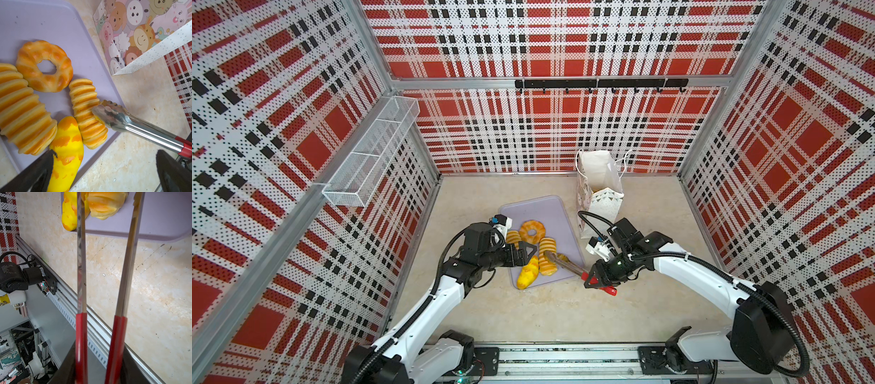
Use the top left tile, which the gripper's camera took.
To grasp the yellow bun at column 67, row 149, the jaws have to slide left.
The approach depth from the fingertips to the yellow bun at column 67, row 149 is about 6.4 cm.
